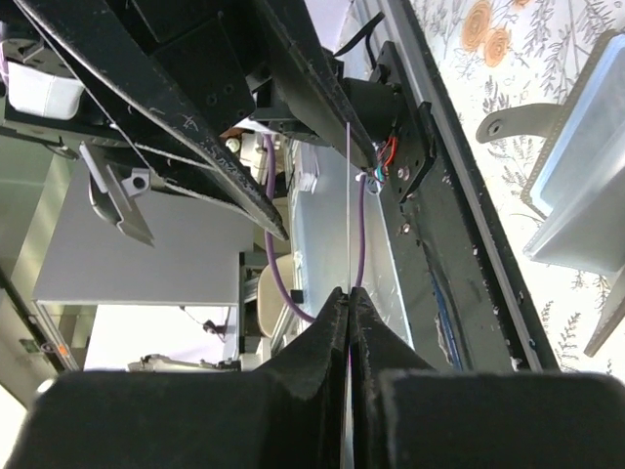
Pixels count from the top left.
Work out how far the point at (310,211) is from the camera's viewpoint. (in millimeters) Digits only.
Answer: 827
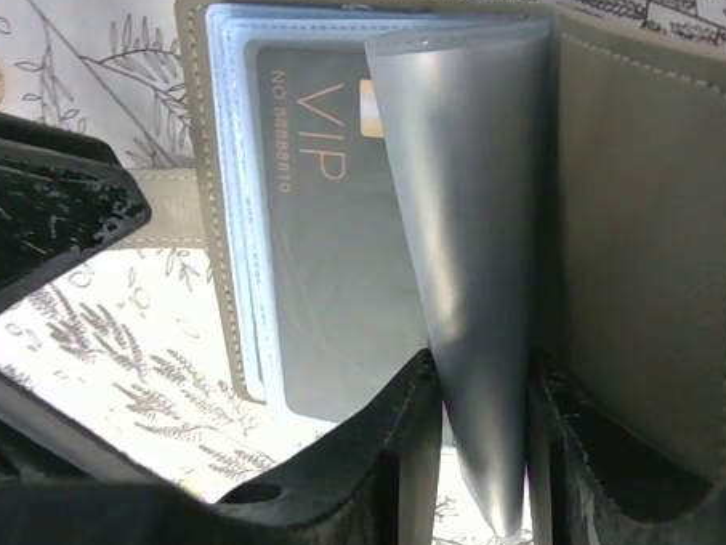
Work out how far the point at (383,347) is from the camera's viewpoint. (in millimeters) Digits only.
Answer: 152
